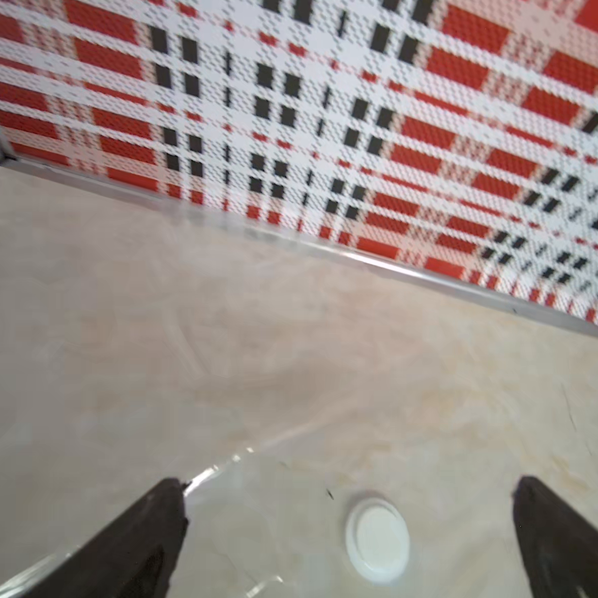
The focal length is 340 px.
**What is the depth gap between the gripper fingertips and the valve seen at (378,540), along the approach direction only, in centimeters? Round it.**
11 cm from the fingertips.

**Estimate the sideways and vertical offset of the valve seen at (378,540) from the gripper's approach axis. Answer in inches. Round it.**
Move the gripper 1 in right and 8 in down.

